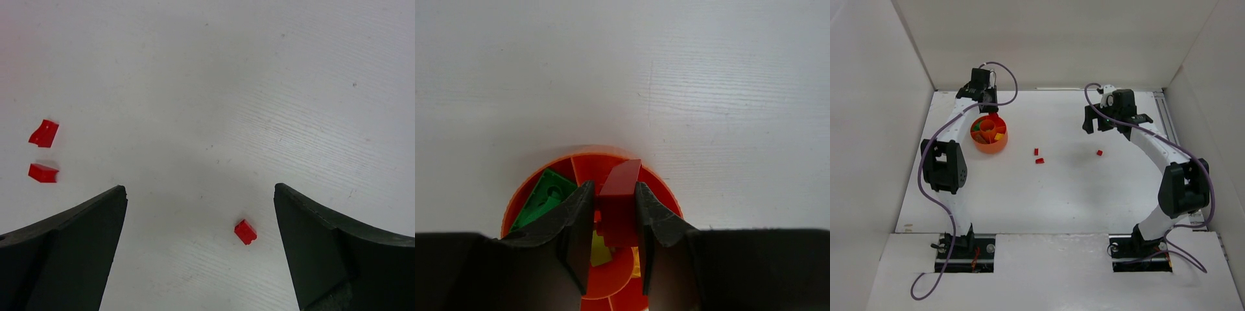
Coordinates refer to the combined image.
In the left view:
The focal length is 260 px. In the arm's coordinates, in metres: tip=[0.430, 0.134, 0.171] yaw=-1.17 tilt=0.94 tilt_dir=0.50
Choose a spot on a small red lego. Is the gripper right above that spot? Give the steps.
Small red lego: at (245, 231)
Going straight down, the gripper lands at: (221, 182)
Gap right in the picture: about 0.024 m
Gap up in the picture: about -0.053 m
Picture right, in the arm's axes = (cos(yaw), sin(yaw)) = (cos(-1.17), sin(-1.17)) = (0.390, -0.921)
Picture up, in the arm's axes = (-sin(yaw), cos(yaw)) = (0.921, 0.390)
Move = gap right * picture right + gap up * picture up = 0.024 * (0.390, -0.921) + (-0.053) * (0.921, 0.390) = (-0.039, -0.043) m
New position = tip + move = (0.430, 0.134) + (-0.039, -0.043) = (0.391, 0.091) m
Length of the move = sqrt((-0.039)^2 + (-0.043)^2) = 0.058 m
Lined up (within 0.02 m)? 0.058 >= 0.02, so no
